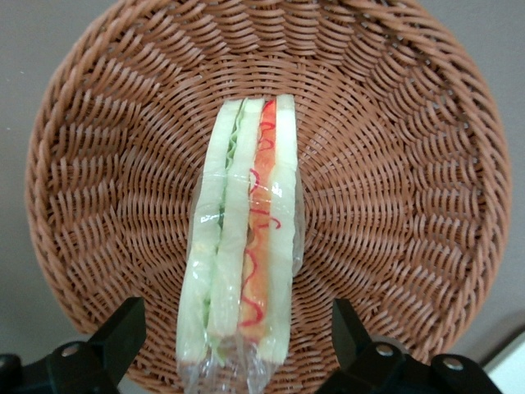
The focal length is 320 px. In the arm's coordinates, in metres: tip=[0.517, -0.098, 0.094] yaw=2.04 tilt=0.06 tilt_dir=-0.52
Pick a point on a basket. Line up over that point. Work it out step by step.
Basket: at (393, 163)
Going straight down, the gripper lands at: (241, 303)
Gap right in the image ≈ 0.099 m
Gap up in the image ≈ 0.065 m
Image right, in the arm's axes = (cos(yaw), sin(yaw)) = (cos(2.04), sin(2.04)) = (-0.452, 0.892)
Image up, in the arm's axes = (-sin(yaw), cos(yaw)) = (-0.892, -0.452)
Move = gap right * image right + gap up * image up = 0.099 * (-0.452, 0.892) + 0.065 * (-0.892, -0.452) = (-0.103, 0.059) m
Target = tip + move = (0.517, -0.098) + (-0.103, 0.059) = (0.414, -0.039) m
Distance to move = sqrt((-0.103)^2 + 0.059^2) = 0.119 m
Lined up before moving (within 0.02 m)? 0.119 >= 0.02, so no
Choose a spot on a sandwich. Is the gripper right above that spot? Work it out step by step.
Sandwich: at (242, 245)
Going straight down, the gripper lands at: (241, 303)
Gap right in the image ≈ 0.003 m
Gap up in the image ≈ 0.035 m
Image right, in the arm's axes = (cos(yaw), sin(yaw)) = (cos(2.04), sin(2.04)) = (-0.452, 0.892)
Image up, in the arm's axes = (-sin(yaw), cos(yaw)) = (-0.892, -0.452)
Move = gap right * image right + gap up * image up = 0.003 * (-0.452, 0.892) + 0.035 * (-0.892, -0.452) = (-0.033, -0.013) m
Target = tip + move = (0.517, -0.098) + (-0.033, -0.013) = (0.484, -0.111) m
Distance to move = sqrt((-0.033)^2 + (-0.013)^2) = 0.035 m
Lined up (within 0.02 m)? 0.035 >= 0.02, so no
